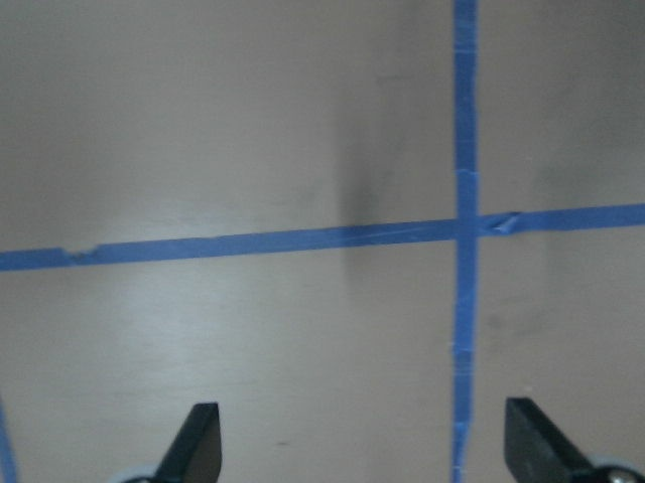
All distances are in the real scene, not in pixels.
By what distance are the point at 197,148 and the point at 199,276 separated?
58 millimetres

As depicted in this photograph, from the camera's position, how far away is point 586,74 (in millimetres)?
194

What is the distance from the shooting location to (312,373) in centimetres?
22.7

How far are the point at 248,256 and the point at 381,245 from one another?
0.200 ft

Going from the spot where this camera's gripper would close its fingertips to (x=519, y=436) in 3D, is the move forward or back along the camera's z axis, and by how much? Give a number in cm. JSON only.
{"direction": "back", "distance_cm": 2.6}

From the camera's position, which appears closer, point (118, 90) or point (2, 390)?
point (118, 90)

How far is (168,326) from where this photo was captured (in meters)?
0.22

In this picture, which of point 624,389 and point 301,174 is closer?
point 301,174

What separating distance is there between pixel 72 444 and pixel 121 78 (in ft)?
0.60

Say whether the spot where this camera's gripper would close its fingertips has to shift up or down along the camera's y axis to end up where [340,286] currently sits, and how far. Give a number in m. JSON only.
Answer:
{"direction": "up", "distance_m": 0.038}

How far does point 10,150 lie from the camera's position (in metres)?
0.20

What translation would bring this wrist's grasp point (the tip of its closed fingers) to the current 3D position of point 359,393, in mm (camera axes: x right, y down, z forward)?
(5, 16, 69)

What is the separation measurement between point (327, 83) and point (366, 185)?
46mm

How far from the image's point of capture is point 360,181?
0.21 metres

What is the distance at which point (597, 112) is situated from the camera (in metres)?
0.20

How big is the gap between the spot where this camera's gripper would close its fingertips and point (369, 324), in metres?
0.06

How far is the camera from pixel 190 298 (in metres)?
0.22

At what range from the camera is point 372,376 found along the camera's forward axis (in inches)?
8.94

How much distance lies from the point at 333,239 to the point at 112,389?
133 mm

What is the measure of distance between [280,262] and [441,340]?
0.279 ft

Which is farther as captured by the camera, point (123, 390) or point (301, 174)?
point (123, 390)

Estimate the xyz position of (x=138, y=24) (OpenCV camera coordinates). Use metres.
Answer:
(-0.076, -0.090, 0.193)

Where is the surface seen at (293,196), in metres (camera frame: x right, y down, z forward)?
(-0.013, -0.021, 0.208)

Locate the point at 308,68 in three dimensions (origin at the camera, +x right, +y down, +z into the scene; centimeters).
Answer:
(-0.6, -7.3, 19.5)

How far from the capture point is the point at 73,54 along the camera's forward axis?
19.6 centimetres
